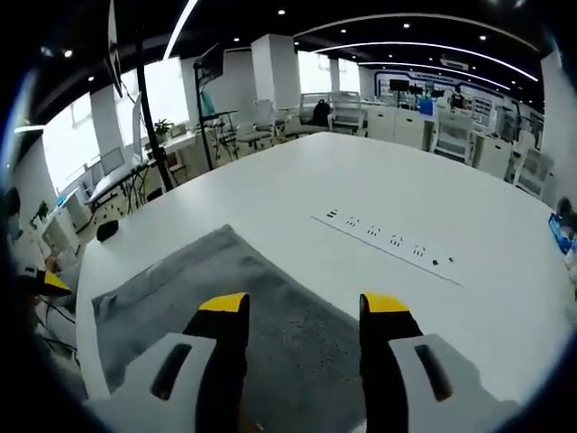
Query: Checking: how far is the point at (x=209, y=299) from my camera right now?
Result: About 0.210 m
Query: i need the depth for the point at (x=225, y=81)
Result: About 3.682 m
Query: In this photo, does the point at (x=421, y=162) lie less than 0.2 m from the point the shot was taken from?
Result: No
